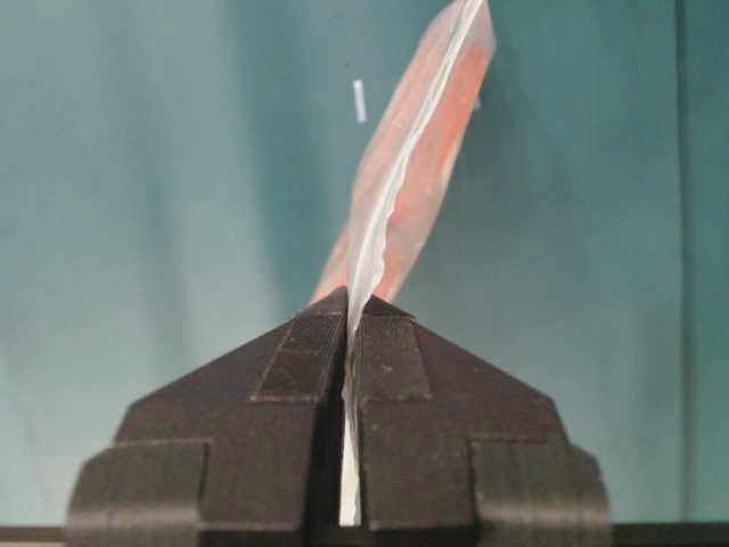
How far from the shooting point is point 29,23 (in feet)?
1.079

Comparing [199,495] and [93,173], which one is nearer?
[199,495]

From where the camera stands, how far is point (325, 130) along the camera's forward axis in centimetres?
32.7

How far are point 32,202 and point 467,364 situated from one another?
0.308 meters

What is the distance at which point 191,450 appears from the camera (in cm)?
8.0

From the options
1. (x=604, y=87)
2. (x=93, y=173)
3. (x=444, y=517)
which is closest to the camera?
(x=444, y=517)

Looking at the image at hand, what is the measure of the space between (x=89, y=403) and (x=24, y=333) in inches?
1.91

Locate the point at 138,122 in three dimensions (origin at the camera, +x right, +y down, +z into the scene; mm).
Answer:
(-101, -74, 336)

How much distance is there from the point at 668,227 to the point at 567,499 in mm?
272

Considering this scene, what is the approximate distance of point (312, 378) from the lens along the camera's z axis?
0.101 m

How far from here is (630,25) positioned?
11.75 inches

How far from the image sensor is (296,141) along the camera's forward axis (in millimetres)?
330

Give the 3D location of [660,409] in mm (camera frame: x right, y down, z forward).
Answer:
(140, 58, 346)

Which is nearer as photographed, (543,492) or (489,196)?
(543,492)

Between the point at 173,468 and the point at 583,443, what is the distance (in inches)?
12.22

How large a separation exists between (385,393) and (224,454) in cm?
2.4

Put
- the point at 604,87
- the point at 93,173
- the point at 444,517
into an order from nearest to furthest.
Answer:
the point at 444,517
the point at 604,87
the point at 93,173

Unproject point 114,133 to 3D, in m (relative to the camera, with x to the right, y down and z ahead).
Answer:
(-0.112, -0.069, 0.339)

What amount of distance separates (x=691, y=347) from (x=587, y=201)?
8.4cm

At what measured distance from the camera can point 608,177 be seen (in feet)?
1.041

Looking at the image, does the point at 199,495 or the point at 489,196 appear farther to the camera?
the point at 489,196

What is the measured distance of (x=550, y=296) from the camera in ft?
1.103

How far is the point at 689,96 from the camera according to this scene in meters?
0.304
